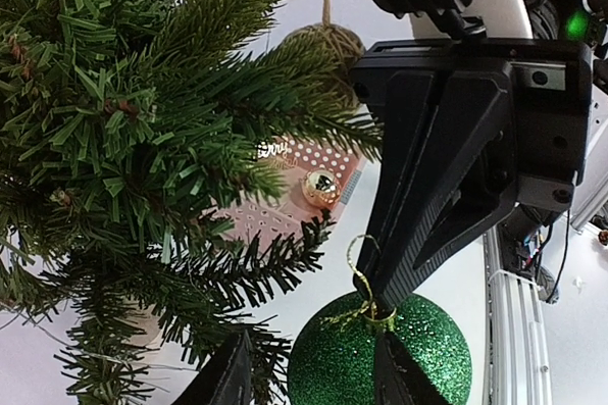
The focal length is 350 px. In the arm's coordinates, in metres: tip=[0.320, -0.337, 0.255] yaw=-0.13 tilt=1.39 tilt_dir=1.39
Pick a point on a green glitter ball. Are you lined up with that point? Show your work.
Green glitter ball: pixel (332, 357)
Where the gripper would land if lowered straight down: (296, 370)
Gap right in the picture ≈ 0.010 m
Gap up in the picture ≈ 0.002 m
Picture right, in the arm's axes = (cos(yaw), sin(yaw)) = (cos(-0.13), sin(-0.13)) = (0.992, -0.130)
Picture up, in the arm's axes = (-sin(yaw), cos(yaw)) = (0.130, 0.992)
Move = gap right · picture right + gap up · picture up = 0.010 · (0.992, -0.130) + 0.002 · (0.130, 0.992) = (0.010, 0.001) m
Goal = tip + move = (0.320, -0.337) + (0.010, 0.001) = (0.330, -0.336) m
Length of the move = √(0.010² + 0.001²) = 0.010 m
Lined up (within 0.02 m)? 0.010 < 0.02, so yes
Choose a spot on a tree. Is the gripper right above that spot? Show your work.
Tree: pixel (137, 110)
Where the gripper would land if lowered straight down: (296, 370)
Gap right in the picture ≈ -0.058 m
Gap up in the picture ≈ 0.021 m
Picture right, in the arm's axes = (cos(yaw), sin(yaw)) = (cos(-0.13), sin(-0.13)) = (0.992, -0.130)
Picture up, in the arm's axes = (-sin(yaw), cos(yaw)) = (0.130, 0.992)
Move = gap right · picture right + gap up · picture up = -0.058 · (0.992, -0.130) + 0.021 · (0.130, 0.992) = (-0.055, 0.028) m
Goal = tip + move = (0.320, -0.337) + (-0.055, 0.028) = (0.265, -0.309) m
Length of the move = √((-0.055)² + 0.028²) = 0.062 m
Lined up (within 0.02 m)? 0.062 ≥ 0.02, so no
